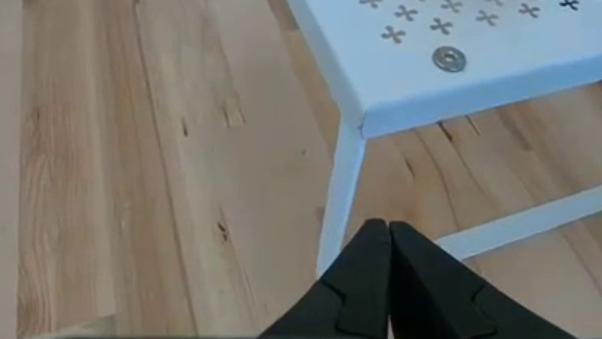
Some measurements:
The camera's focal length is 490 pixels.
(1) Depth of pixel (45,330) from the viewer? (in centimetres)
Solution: 24.0 cm
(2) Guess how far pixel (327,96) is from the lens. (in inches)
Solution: 12.9 in
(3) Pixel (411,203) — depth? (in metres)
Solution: 0.284 m
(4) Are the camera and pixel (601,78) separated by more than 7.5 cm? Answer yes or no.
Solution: Yes
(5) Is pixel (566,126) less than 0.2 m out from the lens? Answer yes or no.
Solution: No
